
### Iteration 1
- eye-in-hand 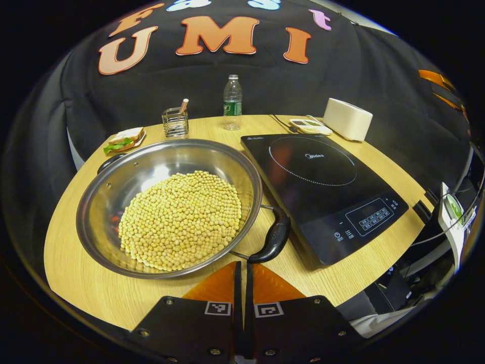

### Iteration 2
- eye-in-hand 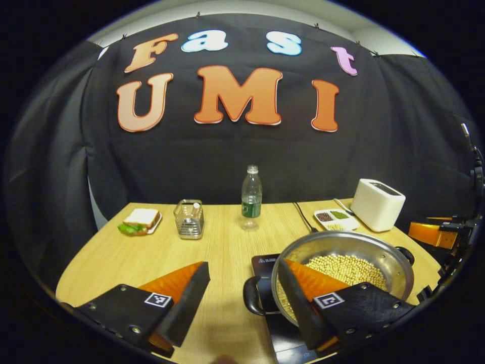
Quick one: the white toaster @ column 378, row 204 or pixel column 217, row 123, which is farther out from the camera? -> That would be pixel column 217, row 123.
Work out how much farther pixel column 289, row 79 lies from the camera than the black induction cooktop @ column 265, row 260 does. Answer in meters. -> 0.254 meters farther.
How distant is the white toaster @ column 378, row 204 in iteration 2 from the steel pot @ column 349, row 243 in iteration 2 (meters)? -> About 0.264 meters.
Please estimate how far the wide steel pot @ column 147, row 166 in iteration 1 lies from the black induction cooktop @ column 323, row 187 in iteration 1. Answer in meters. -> It comes to 0.325 meters.
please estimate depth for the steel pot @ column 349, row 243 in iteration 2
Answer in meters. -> Somewhere near 0.280 meters.
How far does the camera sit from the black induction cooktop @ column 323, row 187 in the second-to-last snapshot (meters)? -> It's roughly 0.246 meters from the lens.
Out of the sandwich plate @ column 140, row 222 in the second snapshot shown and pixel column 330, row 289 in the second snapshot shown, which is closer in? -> pixel column 330, row 289 in the second snapshot shown
